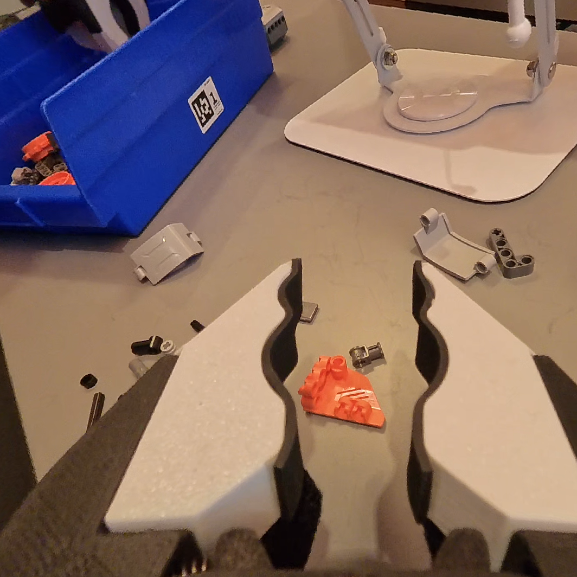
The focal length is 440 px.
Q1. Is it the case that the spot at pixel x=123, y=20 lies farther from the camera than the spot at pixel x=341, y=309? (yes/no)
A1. Yes.

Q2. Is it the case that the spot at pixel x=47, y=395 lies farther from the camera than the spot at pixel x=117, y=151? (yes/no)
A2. No.

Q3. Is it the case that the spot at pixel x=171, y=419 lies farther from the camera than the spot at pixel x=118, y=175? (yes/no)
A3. No.

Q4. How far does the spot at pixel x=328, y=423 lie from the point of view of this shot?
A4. 19.3 cm.

